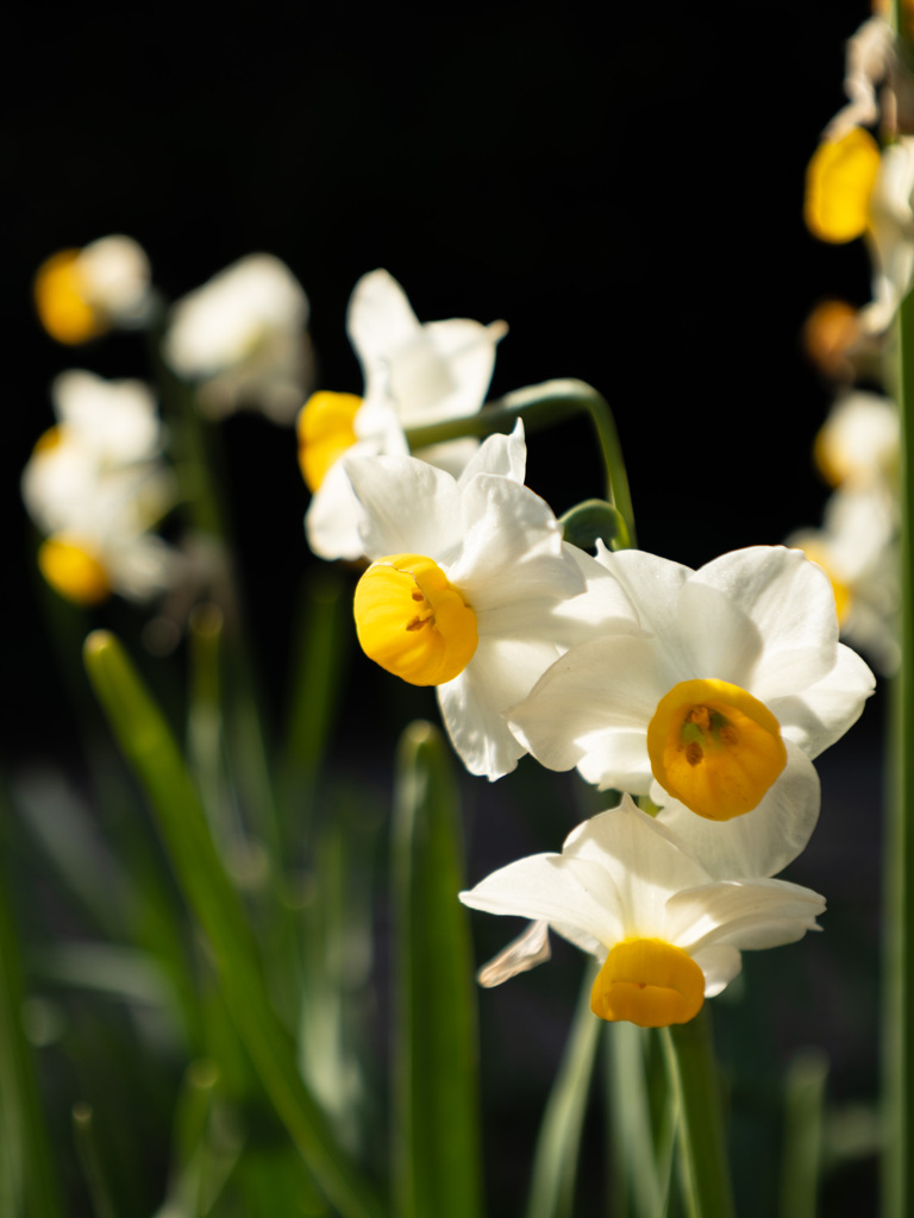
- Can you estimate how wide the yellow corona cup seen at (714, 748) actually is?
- My estimate is 0.5 in.
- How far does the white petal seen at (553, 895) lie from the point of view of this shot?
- 6.1 in or so.
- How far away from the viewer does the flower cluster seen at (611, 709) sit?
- 5.8 in from the camera.
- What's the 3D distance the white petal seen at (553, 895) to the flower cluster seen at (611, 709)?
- About 0.8 in, straight-line.
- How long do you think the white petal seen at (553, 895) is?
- Maybe 0.6 in.
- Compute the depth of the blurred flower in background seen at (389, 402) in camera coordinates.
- Its depth is about 6.8 in.
